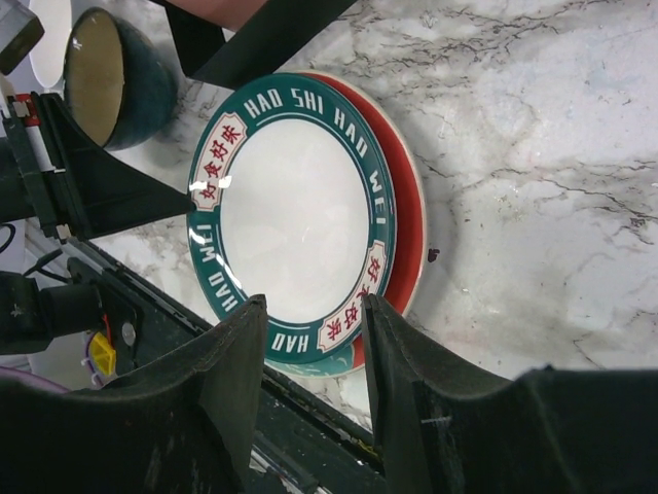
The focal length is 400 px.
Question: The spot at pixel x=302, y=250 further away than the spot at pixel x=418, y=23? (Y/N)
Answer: Y.

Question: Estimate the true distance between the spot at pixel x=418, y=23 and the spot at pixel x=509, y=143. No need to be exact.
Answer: Roughly 9 centimetres.

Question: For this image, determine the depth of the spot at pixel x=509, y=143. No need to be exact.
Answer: Roughly 22 centimetres from the viewpoint.

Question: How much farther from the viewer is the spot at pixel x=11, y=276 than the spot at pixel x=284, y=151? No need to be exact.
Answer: It's 15 centimetres deeper.

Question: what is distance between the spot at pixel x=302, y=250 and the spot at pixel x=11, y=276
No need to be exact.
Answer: roughly 37 centimetres

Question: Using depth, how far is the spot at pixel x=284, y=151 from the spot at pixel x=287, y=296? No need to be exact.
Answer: ~11 centimetres

